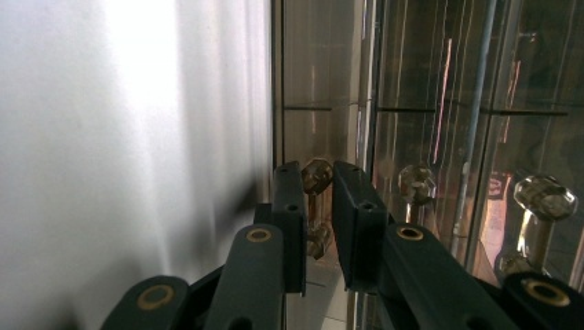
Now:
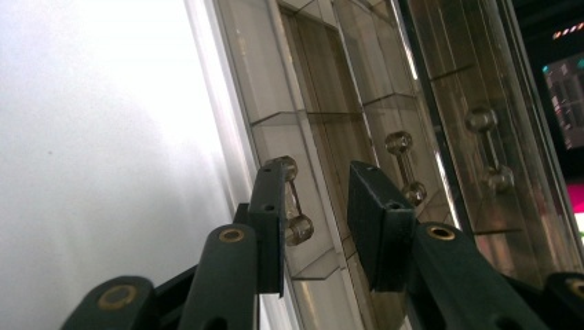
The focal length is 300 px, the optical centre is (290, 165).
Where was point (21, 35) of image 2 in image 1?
out of view
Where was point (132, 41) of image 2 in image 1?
out of view
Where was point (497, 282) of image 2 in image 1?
on the gripper
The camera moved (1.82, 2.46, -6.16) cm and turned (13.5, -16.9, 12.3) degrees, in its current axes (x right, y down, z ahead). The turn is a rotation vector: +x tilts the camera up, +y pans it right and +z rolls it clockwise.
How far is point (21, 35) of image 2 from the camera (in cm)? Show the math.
Match in image 1: out of view, so can't triangulate
Estimated depth ≈ 7.9 cm
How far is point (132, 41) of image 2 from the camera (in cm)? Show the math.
Match in image 1: out of view, so can't triangulate
Estimated depth ≈ 10.3 cm
